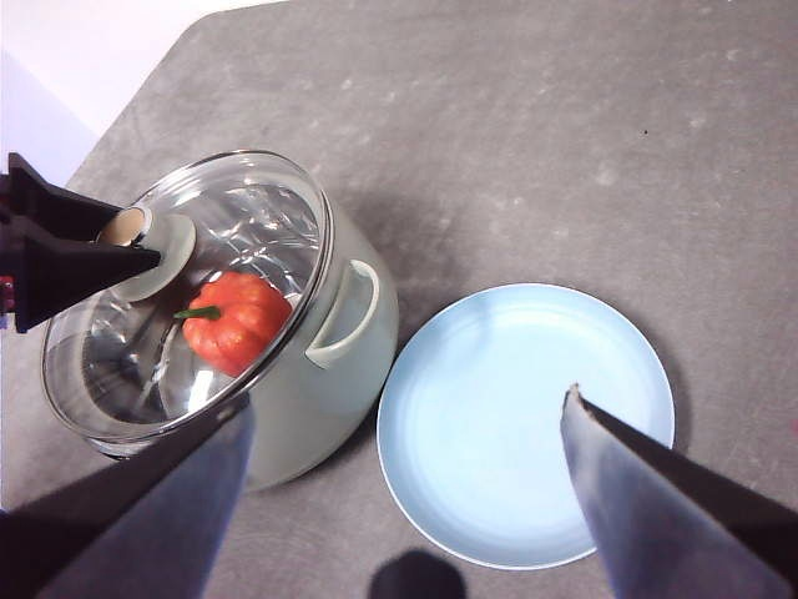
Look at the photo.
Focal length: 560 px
> In a left-right mirrored copy of this photo, which side shows the lid, right or left?
right
> Counting pixel columns from the left edge, does the lid come after the middle column?
no
